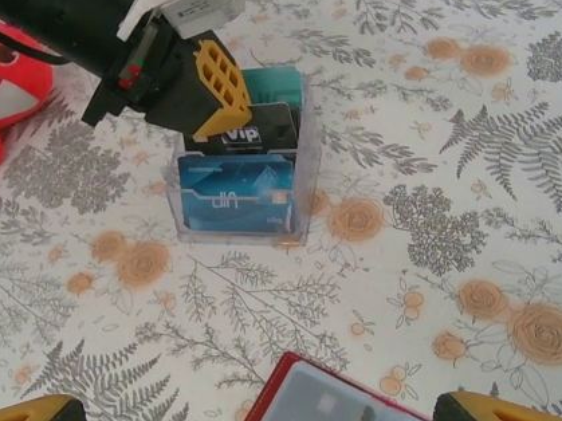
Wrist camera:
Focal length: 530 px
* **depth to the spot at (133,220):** 17.8 in.
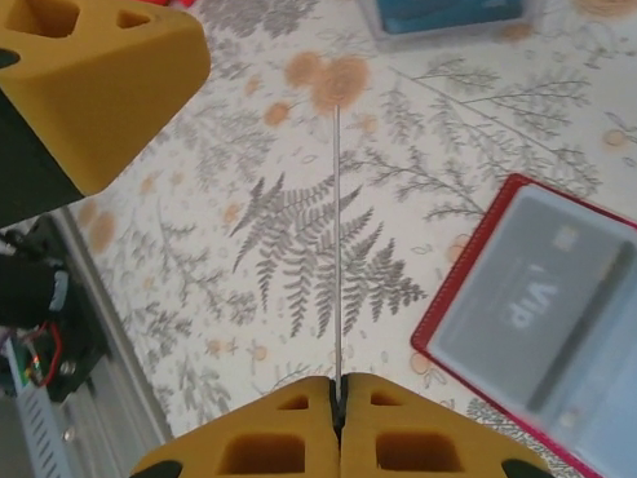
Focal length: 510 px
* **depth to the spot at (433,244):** 10.9 in.
